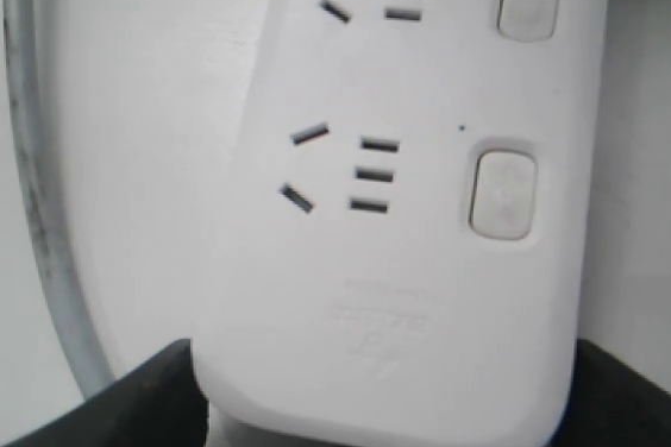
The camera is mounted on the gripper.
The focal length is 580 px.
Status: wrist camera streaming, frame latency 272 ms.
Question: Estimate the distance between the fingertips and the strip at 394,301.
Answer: 3.4 centimeters

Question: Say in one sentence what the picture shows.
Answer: The picture shows a close-up of a white power strip with sockets and switches, with dark gripper parts at the lower edges.

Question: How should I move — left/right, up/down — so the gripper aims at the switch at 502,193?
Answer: Right by 1.9 centimeters, then up by 4.6 centimeters

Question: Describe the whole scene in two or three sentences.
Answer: A white power strip with slotted sockets and rounded rectangular switches lies on a pale surface, seen up close and slightly blurred. A grey curved strip runs down the left side. Dark gripper parts show at the bottom left and bottom right corners.

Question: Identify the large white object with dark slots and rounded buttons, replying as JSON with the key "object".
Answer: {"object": "power strip"}

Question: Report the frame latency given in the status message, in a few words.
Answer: 272 ms

